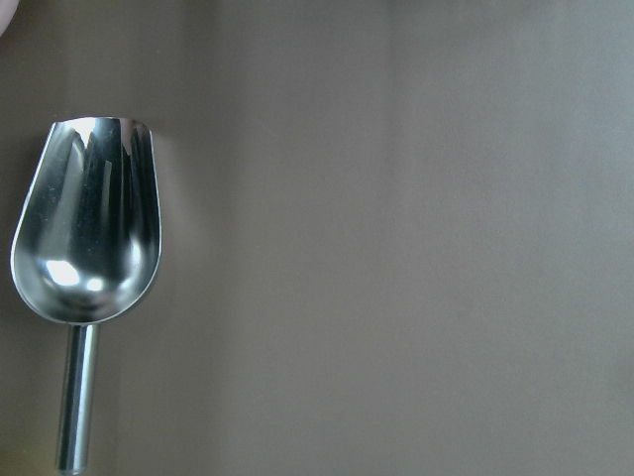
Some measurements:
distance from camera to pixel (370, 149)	35 centimetres
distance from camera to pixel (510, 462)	36 centimetres
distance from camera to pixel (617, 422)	36 centimetres
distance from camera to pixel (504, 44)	35 centimetres
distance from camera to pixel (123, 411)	35 centimetres
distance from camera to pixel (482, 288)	35 centimetres
